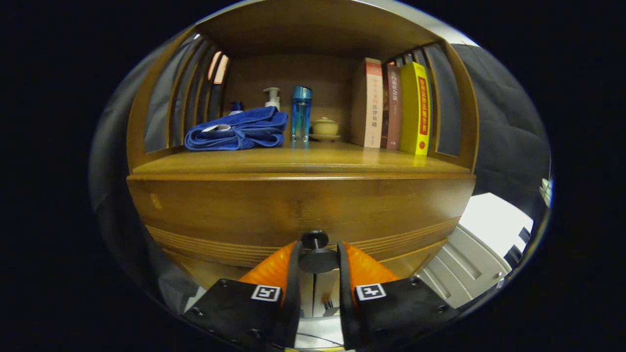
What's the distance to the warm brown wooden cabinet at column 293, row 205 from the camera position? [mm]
About 149 mm.
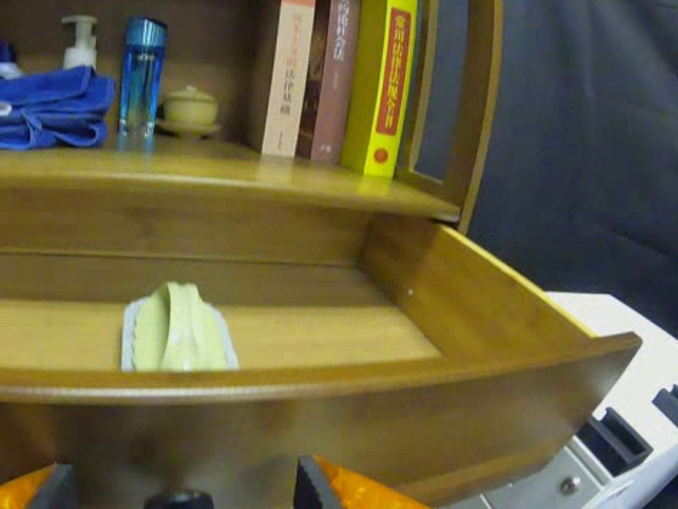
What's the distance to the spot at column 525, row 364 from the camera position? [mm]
About 199 mm.
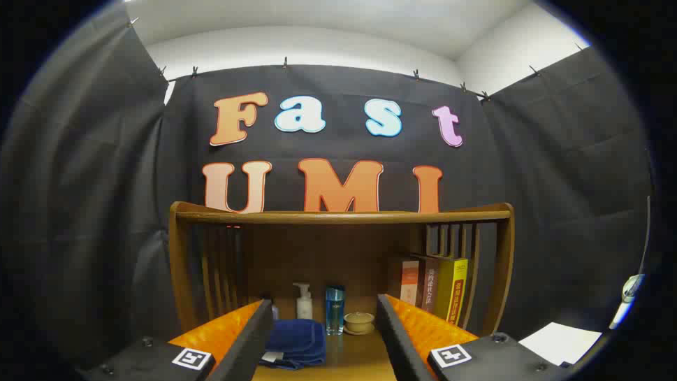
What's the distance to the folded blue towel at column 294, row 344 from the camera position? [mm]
About 383 mm.
